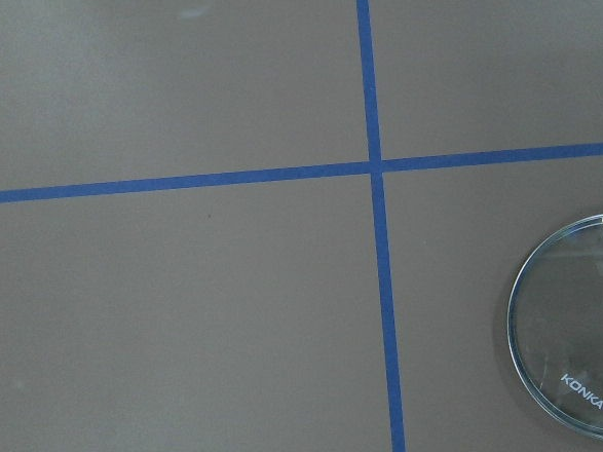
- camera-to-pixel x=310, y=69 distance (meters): 0.406
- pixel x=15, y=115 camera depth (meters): 0.424
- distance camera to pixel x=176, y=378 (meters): 0.398
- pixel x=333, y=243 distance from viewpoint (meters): 0.395
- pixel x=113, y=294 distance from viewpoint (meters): 0.407
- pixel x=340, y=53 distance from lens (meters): 0.405
